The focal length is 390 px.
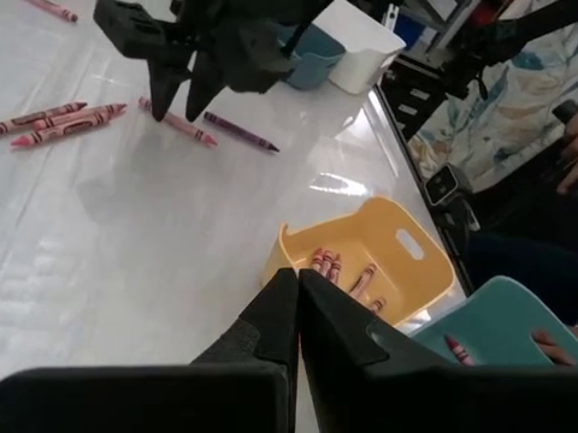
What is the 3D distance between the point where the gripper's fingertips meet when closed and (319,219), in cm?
31.5

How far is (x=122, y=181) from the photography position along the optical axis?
12.51 inches

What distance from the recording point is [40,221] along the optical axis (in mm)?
254

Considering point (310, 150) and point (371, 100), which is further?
point (371, 100)

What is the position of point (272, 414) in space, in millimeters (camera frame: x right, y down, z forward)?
(-2, 19, 36)

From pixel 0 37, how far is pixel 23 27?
0.039 m

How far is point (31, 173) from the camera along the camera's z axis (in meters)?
0.277

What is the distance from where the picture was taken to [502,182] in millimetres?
1562

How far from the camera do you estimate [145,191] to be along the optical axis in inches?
12.76

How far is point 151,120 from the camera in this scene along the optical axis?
1.290ft

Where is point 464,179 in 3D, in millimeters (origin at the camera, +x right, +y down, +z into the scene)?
(210, -44, 486)

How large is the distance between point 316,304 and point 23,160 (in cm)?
29.3

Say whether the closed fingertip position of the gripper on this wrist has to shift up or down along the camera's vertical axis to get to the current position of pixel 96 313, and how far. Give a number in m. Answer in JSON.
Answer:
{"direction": "down", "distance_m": 0.041}

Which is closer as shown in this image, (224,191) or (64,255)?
(64,255)

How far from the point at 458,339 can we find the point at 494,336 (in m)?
0.029

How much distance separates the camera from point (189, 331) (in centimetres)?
25.8

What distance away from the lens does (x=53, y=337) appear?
21.1 cm

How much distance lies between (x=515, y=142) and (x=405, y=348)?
160.8 cm

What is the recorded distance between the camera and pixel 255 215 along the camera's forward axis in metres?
0.377

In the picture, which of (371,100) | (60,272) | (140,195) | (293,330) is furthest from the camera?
(371,100)

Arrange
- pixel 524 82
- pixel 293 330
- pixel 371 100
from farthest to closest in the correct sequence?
pixel 524 82
pixel 371 100
pixel 293 330

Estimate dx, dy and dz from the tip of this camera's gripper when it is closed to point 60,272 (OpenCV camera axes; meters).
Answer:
(-0.149, 0.016, 0.129)

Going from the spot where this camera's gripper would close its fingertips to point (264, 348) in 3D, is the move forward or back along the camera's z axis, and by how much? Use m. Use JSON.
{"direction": "back", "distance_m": 0.046}

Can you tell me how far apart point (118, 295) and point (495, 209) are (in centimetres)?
166.9

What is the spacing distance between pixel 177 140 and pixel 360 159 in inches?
10.82

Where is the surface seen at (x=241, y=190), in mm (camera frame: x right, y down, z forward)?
(-49, -26, 393)

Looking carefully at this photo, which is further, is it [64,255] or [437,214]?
[437,214]
